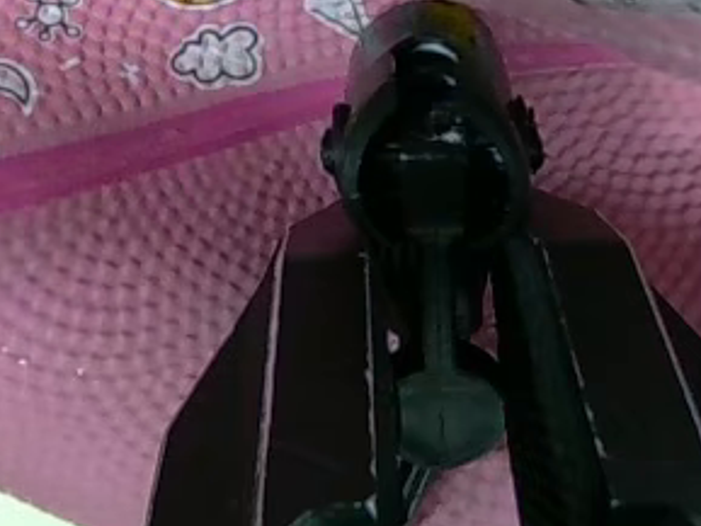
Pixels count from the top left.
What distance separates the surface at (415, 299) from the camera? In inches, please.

3.4

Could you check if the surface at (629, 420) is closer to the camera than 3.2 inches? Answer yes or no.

yes

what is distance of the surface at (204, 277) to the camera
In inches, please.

4.0

